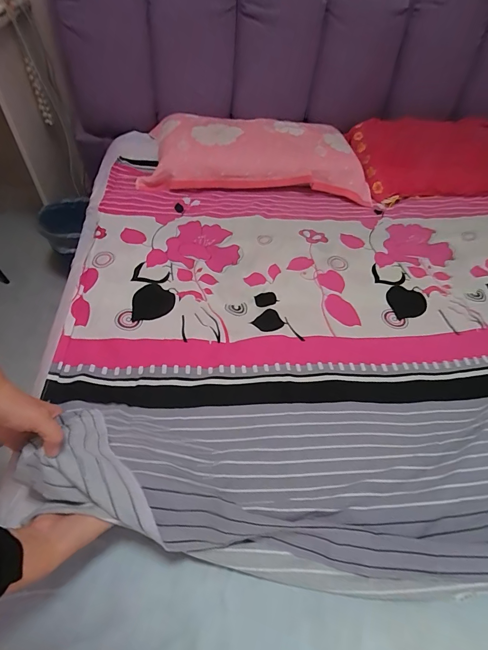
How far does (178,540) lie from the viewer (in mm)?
444

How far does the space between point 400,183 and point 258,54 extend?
58.7 centimetres

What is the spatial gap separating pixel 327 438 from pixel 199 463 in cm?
22.5

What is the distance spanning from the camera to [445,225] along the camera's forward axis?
3.412 ft

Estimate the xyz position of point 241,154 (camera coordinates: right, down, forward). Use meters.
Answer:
(-0.008, -0.509, 1.034)

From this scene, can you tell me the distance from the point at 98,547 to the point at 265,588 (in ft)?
0.77

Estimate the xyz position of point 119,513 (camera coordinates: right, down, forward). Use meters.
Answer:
(-0.149, 0.226, 0.416)

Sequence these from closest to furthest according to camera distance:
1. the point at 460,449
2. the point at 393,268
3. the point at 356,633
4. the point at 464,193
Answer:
the point at 356,633 → the point at 460,449 → the point at 393,268 → the point at 464,193

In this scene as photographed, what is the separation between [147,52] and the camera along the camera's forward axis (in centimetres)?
109.1

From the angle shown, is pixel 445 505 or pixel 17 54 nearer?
pixel 445 505

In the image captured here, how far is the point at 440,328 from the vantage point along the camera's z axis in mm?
786

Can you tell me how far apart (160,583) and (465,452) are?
0.53 meters

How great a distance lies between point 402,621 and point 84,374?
0.60 metres

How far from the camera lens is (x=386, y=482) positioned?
1.830ft

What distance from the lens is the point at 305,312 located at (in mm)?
792

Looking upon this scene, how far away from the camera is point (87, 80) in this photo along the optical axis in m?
1.15

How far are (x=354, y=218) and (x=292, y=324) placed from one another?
0.48 metres

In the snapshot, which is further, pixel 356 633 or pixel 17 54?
pixel 17 54

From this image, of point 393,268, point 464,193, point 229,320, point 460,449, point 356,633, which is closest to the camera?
point 356,633

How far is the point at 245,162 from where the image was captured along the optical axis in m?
1.01

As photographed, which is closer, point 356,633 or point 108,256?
point 356,633

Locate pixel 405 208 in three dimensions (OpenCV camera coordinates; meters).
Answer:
(0.509, -0.366, 1.093)

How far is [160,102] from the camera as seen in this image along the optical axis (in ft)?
3.85
